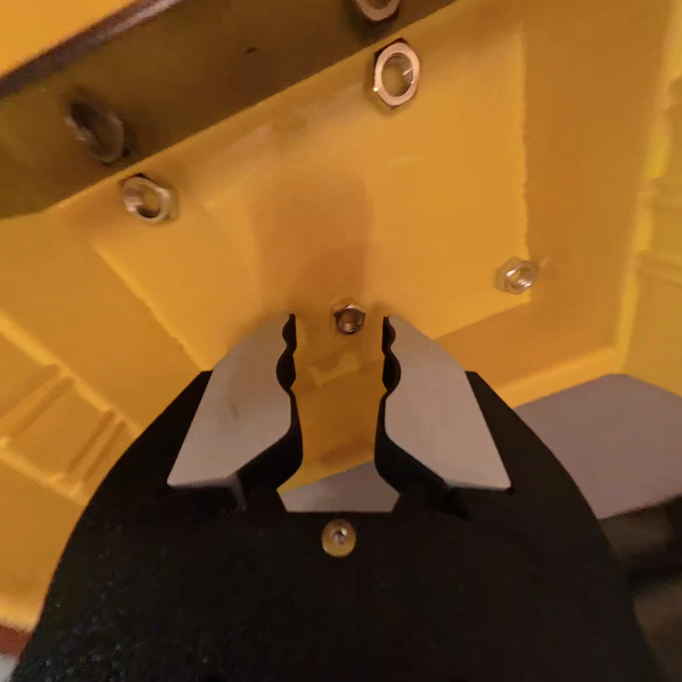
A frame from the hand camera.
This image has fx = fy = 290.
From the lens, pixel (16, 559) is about 0.073 meters away.
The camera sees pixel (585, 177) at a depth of 0.103 meters.
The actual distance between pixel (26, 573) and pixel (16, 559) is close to 0.005 meters.
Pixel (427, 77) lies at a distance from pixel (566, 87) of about 0.046 meters.
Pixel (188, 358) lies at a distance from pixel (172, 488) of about 0.103 meters.
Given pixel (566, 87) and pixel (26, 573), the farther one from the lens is pixel (566, 87).
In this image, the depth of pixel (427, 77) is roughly 0.104 meters.
